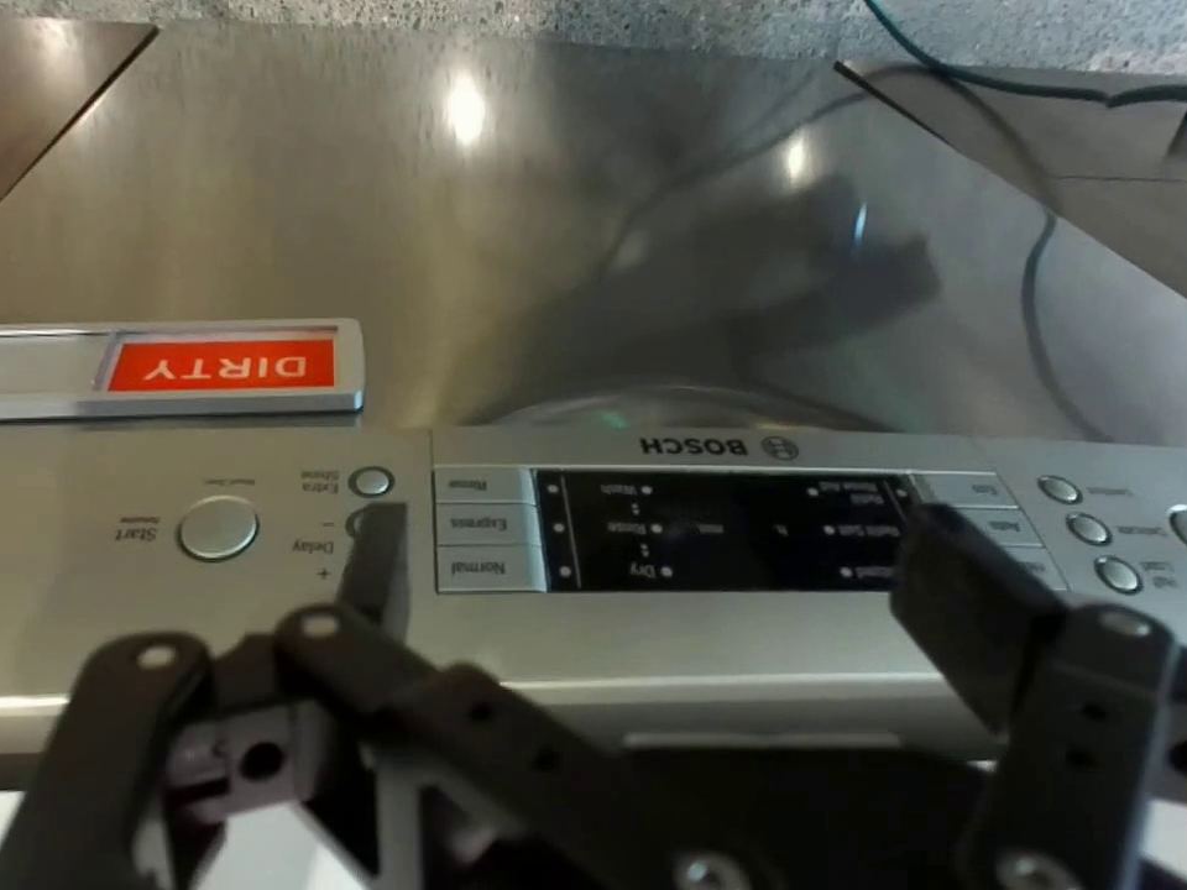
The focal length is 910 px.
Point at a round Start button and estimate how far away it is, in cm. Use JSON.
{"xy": [216, 529], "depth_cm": 24.3}
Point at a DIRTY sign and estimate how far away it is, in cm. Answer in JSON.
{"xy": [223, 368], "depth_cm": 31.1}
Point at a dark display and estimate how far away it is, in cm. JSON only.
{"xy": [719, 532], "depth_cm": 25.8}
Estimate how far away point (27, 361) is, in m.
0.303
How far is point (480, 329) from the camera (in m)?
0.360
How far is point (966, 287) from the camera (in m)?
0.443
